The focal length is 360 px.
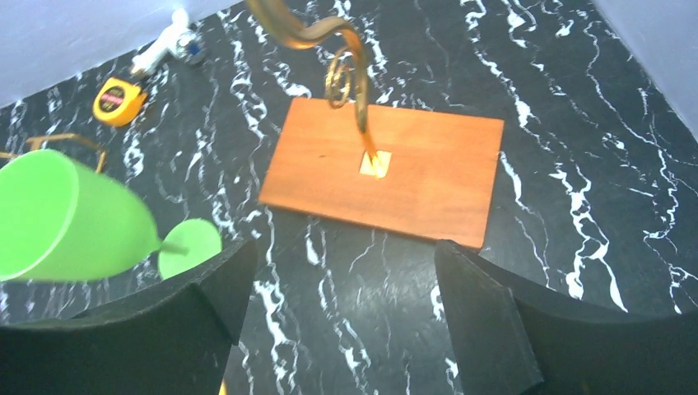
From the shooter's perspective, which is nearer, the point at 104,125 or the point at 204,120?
the point at 204,120

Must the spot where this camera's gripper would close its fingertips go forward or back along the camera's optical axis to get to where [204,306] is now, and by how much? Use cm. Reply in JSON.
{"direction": "back", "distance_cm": 5.2}

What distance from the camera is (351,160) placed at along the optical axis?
34.2cm

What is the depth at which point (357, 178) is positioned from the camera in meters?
0.335

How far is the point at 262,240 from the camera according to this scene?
0.360 metres

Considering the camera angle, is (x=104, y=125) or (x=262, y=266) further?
(x=104, y=125)

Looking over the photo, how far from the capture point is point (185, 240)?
1.244 ft

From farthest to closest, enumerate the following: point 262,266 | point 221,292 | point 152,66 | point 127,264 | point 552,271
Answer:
point 152,66
point 262,266
point 552,271
point 127,264
point 221,292

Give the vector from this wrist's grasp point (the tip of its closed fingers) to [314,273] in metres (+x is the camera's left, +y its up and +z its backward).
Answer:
(0.031, -0.049, -0.188)

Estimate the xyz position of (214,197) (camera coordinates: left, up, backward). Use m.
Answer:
(0.148, 0.004, -0.390)

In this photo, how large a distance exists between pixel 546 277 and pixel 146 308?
0.300m

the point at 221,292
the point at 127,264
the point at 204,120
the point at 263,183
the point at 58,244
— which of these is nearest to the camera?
the point at 221,292

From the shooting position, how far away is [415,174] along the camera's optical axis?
323mm

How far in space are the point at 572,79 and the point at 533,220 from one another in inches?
5.76

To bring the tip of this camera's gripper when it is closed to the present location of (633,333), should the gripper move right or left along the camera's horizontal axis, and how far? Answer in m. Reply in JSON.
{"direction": "right", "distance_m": 0.039}

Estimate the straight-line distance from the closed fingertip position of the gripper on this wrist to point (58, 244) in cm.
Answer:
17.9

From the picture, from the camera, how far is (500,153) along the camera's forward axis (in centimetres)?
33.2

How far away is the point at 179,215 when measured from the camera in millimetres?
393

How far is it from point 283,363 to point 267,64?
0.333 meters

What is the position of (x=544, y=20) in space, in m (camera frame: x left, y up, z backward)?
(-0.200, 0.185, -0.363)

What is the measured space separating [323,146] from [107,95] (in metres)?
0.312

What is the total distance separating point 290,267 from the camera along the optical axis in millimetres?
345

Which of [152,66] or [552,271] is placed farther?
[152,66]

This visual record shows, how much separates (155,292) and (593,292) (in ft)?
1.024

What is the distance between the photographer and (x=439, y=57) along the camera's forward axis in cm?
37.9

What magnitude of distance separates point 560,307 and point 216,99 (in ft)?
1.444

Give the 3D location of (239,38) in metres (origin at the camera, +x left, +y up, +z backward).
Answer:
(0.142, 0.210, -0.457)
